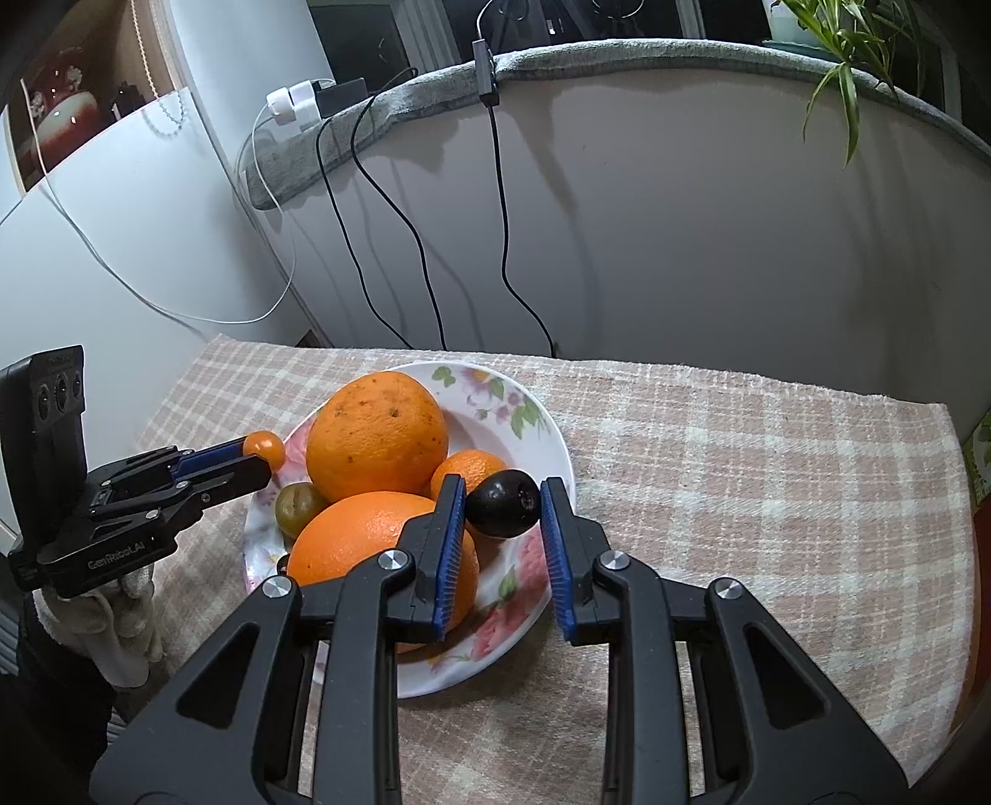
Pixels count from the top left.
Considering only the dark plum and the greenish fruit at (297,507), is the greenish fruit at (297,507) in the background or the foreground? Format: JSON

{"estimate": "the background"}

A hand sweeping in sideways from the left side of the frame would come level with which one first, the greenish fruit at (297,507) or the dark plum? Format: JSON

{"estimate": "the greenish fruit"}

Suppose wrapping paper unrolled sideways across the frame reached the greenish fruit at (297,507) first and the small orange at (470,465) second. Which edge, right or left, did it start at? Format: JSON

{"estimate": "left"}

